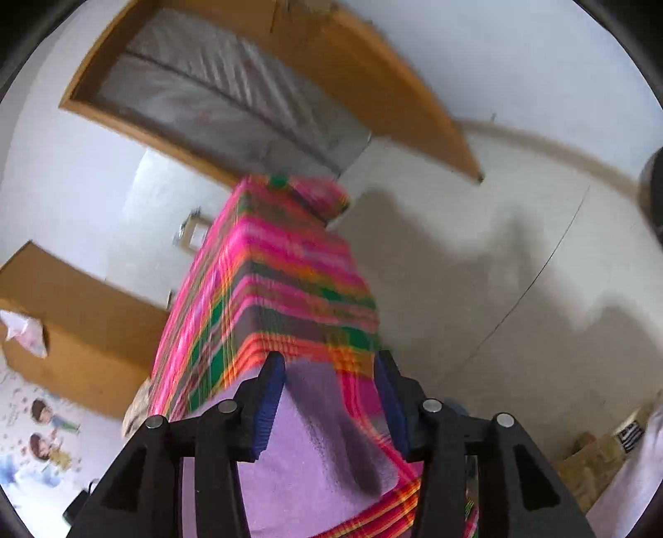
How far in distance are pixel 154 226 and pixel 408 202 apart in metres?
1.424

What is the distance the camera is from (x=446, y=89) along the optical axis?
2.493 ft

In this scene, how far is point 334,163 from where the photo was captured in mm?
1655

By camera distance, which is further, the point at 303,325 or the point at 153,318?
the point at 153,318

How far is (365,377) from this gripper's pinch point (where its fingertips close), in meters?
0.098

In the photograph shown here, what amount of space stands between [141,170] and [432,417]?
1.600 metres

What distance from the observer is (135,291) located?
139.4 centimetres

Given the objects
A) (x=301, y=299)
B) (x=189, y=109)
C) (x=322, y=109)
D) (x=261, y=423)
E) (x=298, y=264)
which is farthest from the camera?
(x=322, y=109)

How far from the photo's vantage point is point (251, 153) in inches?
56.29

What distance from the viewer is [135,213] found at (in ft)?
3.725

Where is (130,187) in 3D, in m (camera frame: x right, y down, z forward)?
(-1.133, -0.588, 1.037)

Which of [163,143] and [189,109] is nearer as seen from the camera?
[163,143]

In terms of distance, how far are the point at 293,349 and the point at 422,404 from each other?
0.134 meters

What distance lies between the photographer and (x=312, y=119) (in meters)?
1.427

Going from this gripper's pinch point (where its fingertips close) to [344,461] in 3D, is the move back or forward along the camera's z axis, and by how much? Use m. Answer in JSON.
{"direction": "back", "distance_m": 0.025}

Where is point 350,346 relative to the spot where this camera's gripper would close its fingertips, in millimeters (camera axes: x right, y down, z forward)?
(20, 19, 116)

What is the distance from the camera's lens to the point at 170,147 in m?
1.011

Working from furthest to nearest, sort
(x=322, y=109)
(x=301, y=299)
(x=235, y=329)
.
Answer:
1. (x=322, y=109)
2. (x=301, y=299)
3. (x=235, y=329)

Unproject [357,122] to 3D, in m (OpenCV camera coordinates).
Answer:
(0.208, -1.185, 1.510)

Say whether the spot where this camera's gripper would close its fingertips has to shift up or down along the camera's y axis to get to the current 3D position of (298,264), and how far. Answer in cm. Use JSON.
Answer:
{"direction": "up", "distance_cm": 6.9}

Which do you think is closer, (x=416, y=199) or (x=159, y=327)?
(x=416, y=199)

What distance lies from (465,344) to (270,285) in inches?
26.41

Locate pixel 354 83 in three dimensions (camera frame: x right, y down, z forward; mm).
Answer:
(118, -921, 854)

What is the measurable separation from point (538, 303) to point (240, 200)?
2.650 feet

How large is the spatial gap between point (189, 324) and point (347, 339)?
303 mm

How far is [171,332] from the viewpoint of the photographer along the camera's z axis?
2.025 feet

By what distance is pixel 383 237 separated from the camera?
113.7 cm
